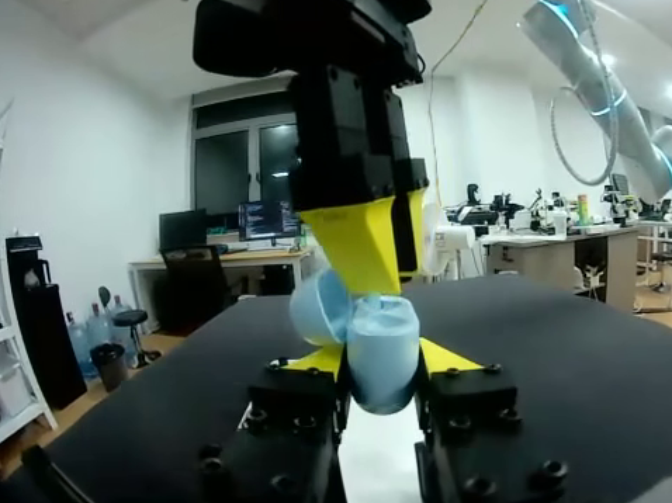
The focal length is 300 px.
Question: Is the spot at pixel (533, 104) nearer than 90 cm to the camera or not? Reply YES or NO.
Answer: NO

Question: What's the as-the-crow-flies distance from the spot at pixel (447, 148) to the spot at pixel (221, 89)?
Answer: roughly 2535 mm

